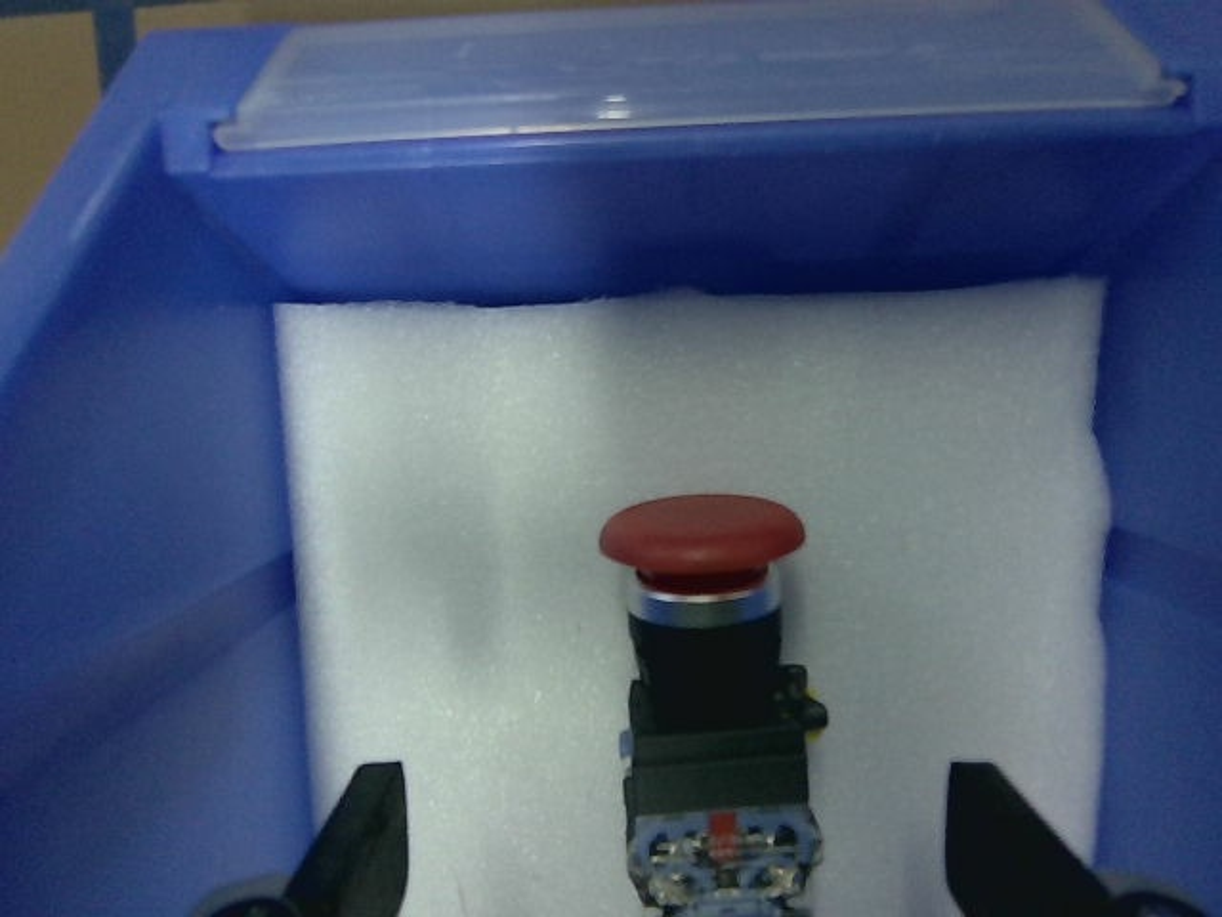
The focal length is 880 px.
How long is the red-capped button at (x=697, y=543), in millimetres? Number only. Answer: 40
